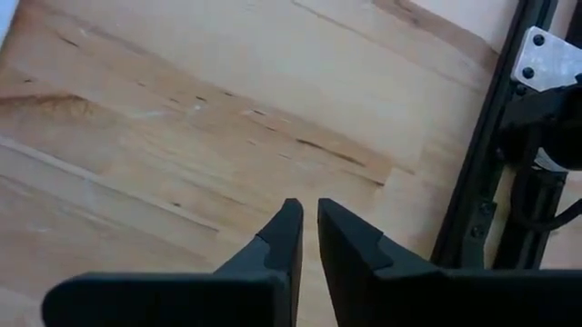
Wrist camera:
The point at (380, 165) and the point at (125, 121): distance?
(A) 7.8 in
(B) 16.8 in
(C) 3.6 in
A
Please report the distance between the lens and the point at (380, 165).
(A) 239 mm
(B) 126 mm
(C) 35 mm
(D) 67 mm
A
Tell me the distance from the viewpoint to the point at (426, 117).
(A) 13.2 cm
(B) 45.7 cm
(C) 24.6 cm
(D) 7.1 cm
C
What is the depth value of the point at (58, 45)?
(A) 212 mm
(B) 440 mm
A
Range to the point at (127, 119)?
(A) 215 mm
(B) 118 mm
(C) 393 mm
A
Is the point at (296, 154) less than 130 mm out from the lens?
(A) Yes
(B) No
B
